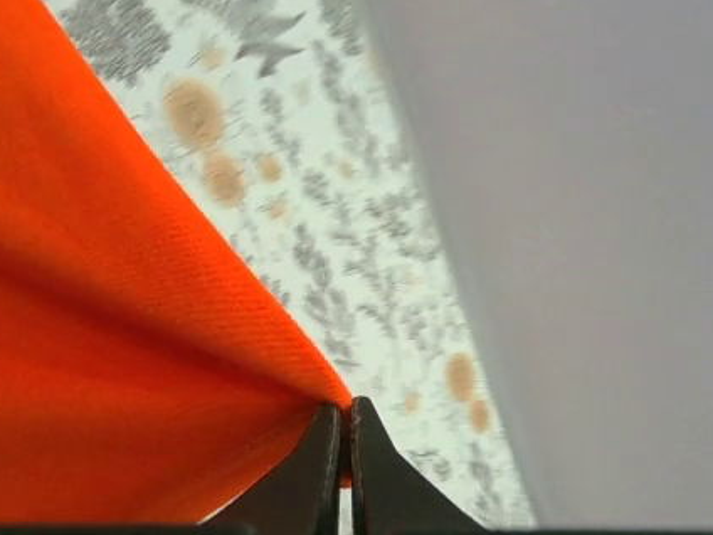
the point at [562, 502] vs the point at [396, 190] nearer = The point at [396, 190].
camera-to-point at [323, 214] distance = 45.7 centimetres.
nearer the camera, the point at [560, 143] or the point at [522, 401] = The point at [560, 143].
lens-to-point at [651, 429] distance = 51.9 centimetres.
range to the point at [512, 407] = 58.5 centimetres.
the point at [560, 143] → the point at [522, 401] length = 23.0 centimetres.
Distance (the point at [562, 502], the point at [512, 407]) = 10.7 centimetres.
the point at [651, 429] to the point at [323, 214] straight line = 31.3 centimetres.
